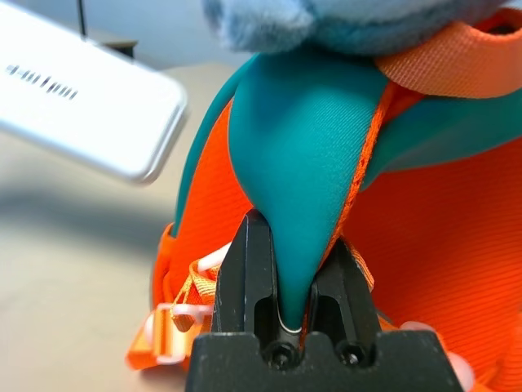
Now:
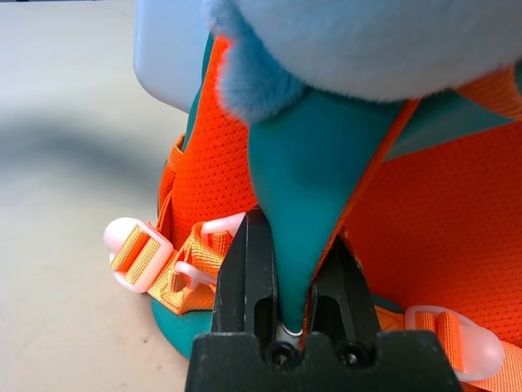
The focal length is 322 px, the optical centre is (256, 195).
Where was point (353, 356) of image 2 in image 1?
on the gripper
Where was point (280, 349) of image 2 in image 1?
on the gripper
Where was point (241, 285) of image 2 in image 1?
on the gripper
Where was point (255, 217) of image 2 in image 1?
on the gripper
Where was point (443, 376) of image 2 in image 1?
on the gripper
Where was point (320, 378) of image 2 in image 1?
on the gripper
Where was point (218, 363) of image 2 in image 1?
on the gripper
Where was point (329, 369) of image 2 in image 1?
on the gripper
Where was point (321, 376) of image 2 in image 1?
on the gripper
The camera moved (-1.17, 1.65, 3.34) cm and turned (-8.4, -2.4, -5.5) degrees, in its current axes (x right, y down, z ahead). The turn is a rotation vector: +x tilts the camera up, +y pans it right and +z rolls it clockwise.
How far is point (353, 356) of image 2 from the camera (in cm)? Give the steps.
Match in image 1: it moves with the camera, so can't triangulate
Depth ≈ 6.5 cm
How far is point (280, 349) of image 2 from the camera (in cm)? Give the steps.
Match in image 1: it moves with the camera, so can't triangulate
Depth ≈ 6.6 cm
